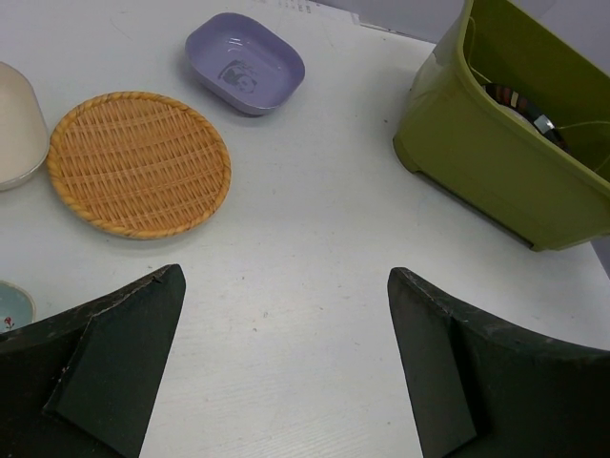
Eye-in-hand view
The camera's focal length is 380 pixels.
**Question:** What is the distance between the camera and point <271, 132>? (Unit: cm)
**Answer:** About 49.6 centimeters.

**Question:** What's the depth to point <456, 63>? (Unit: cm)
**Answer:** About 43.7 centimeters.

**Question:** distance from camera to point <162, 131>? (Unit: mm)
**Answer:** About 417 millimeters.

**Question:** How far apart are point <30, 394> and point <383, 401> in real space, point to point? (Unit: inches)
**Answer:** About 15.6 inches.

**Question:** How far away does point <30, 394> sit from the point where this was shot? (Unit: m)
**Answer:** About 0.066 meters.

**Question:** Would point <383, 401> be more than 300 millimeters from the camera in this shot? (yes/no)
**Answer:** Yes.

